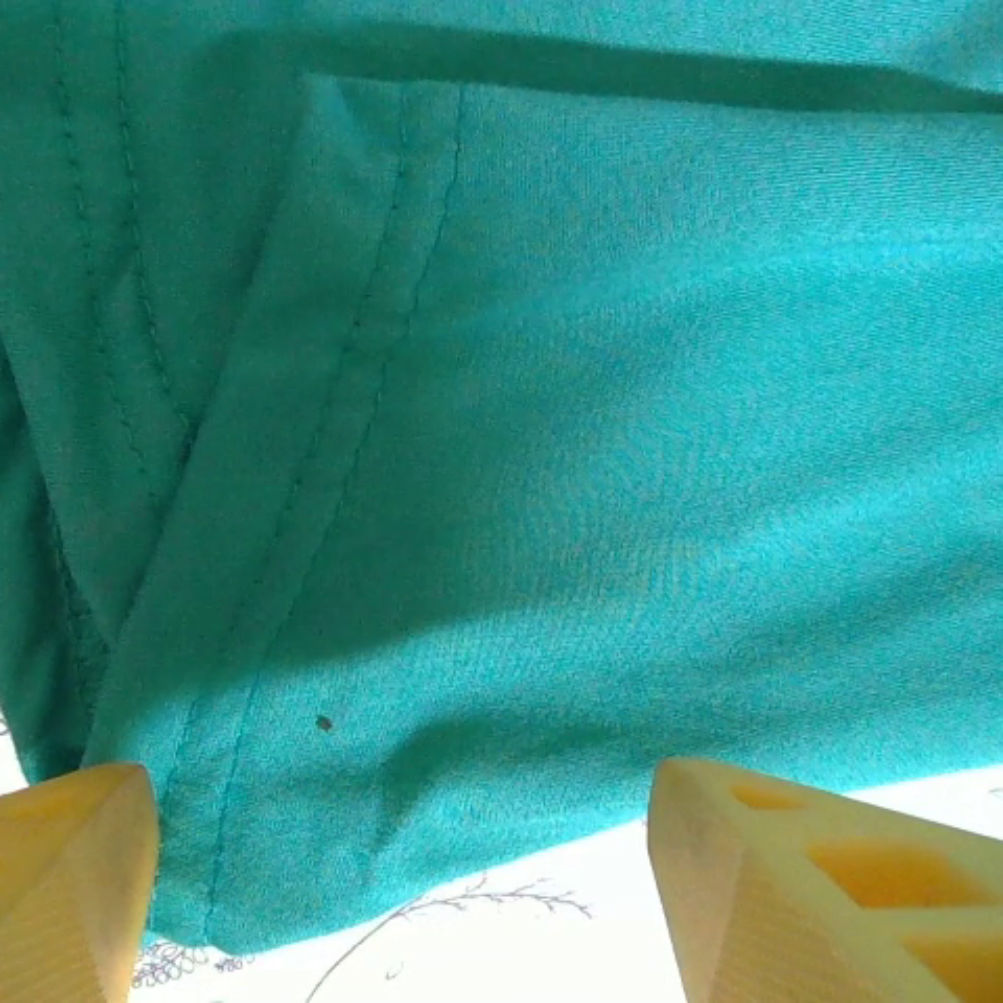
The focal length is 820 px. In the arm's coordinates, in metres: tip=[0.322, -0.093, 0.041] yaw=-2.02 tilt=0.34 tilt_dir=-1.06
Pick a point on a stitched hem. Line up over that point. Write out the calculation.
Stitched hem: pixel (320, 481)
Spot straight below the gripper: (368, 712)
Offset right in the picture ≈ -0.005 m
Offset up in the picture ≈ 0.033 m
Picture right, in the arm's axes = (cos(yaw), sin(yaw)) = (cos(-2.02), sin(-2.02)) = (-0.434, -0.901)
Picture up, in the arm's axes = (-sin(yaw), cos(yaw)) = (0.901, -0.434)
Move = offset right × picture right + offset up × picture up = -0.005 × (-0.434, -0.901) + 0.033 × (0.901, -0.434) = (0.032, -0.010) m
Target = tip + move = (0.322, -0.093) + (0.032, -0.010) = (0.354, -0.103) m
Length of the move = √(0.032² + (-0.010)²) = 0.034 m
Lined up before moving (within 0.02 m)? 0.034 ≥ 0.02, so no
